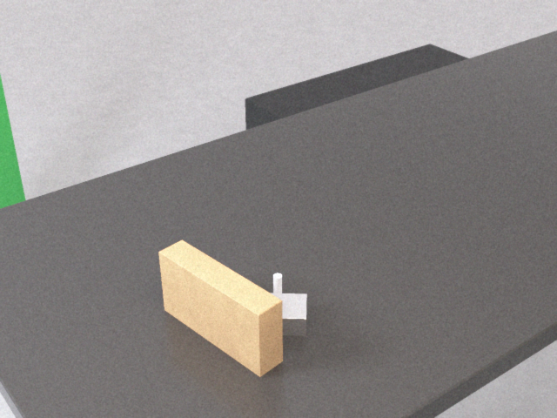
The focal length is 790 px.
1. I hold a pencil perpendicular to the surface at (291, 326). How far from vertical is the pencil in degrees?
90
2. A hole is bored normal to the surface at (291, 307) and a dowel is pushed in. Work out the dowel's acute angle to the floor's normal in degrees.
0
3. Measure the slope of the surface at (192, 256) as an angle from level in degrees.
0
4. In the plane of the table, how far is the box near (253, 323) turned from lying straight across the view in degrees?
44
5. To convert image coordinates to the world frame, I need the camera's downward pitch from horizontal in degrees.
32
